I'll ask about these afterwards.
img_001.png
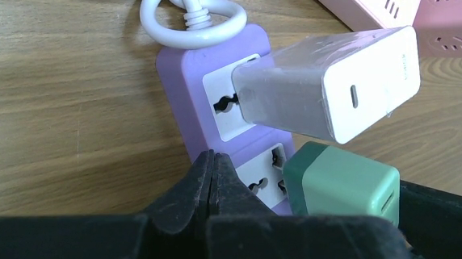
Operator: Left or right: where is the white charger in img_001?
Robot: Right
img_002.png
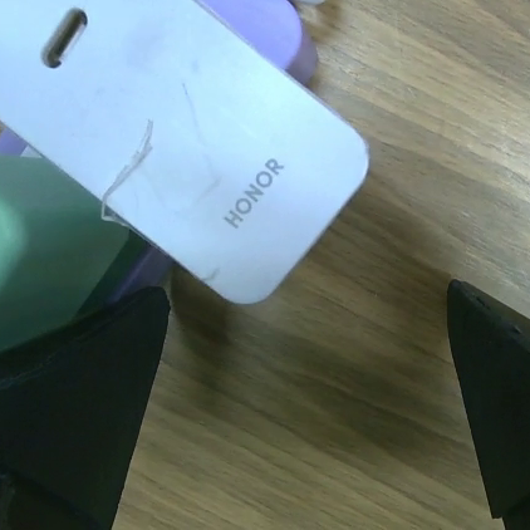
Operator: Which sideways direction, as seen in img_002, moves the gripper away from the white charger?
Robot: Right
